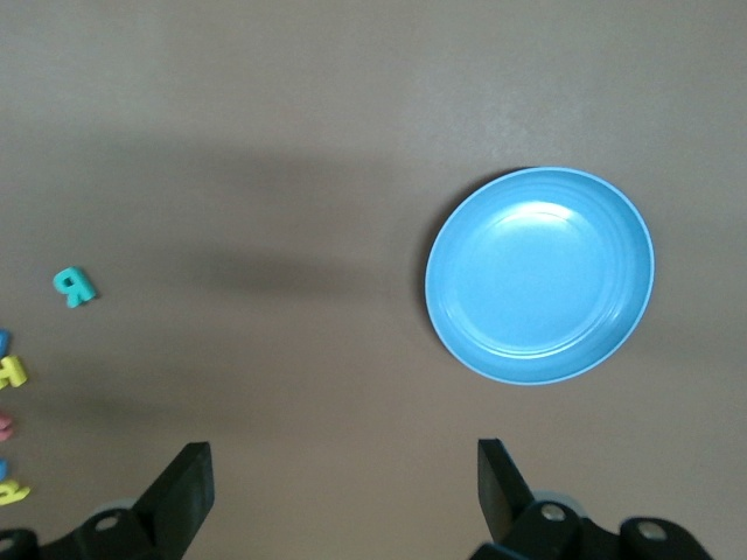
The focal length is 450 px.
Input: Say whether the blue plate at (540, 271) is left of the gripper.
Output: no
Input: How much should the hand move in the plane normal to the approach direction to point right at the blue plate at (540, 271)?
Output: right by 6.4 inches / up by 1.6 inches
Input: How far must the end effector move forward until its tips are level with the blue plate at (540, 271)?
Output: approx. 9.8 inches
